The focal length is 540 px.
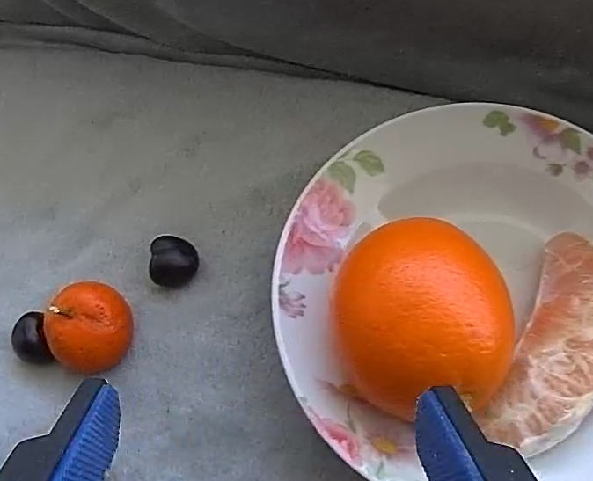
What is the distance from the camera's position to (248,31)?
0.30 m

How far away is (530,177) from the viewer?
9.31 inches

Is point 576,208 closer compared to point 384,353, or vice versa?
point 384,353

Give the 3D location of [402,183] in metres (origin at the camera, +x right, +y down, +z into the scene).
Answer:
(0.049, -0.026, 0.244)

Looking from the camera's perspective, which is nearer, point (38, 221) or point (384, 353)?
point (384, 353)

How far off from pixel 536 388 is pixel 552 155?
0.12m

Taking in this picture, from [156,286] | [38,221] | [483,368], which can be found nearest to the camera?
[483,368]

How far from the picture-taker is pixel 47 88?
1.135 feet

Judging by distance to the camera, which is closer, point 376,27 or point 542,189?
point 542,189

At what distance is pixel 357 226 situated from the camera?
23.7 cm

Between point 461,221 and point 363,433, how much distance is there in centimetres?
11.0

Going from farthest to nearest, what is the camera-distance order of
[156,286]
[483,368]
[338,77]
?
[338,77]
[156,286]
[483,368]

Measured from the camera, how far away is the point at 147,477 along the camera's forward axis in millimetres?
208

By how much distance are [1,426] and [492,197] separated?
0.26m

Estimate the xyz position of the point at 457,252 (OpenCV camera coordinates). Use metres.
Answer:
(0.053, 0.004, 0.175)

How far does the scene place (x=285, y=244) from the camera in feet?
0.72

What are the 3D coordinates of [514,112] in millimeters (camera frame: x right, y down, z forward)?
(103, -61, 237)

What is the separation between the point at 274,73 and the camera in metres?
0.32

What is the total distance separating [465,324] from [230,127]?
0.19m

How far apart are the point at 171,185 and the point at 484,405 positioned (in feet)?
0.63

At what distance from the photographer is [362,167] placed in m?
0.24

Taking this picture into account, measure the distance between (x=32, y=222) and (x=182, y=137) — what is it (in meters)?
0.10

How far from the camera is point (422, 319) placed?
0.16 m
